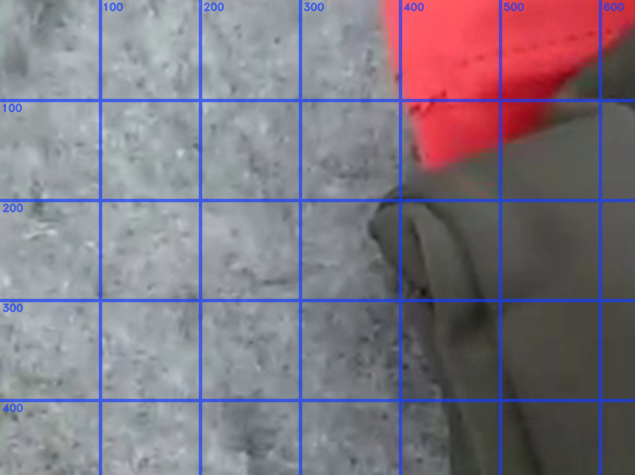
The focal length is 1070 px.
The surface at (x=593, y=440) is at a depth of 121 millimetres.
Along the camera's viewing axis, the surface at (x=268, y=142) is 189 millimetres out.
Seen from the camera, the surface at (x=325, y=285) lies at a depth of 189 millimetres.
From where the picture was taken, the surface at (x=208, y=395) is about 186 millimetres away.
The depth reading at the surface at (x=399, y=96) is 192 millimetres.
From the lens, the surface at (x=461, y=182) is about 129 millimetres away.
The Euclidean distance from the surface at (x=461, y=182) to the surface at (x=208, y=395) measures 76 millimetres.
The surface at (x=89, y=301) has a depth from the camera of 185 millimetres.
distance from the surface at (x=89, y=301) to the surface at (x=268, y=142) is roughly 42 millimetres
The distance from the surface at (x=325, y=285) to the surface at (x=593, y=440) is 76 millimetres.
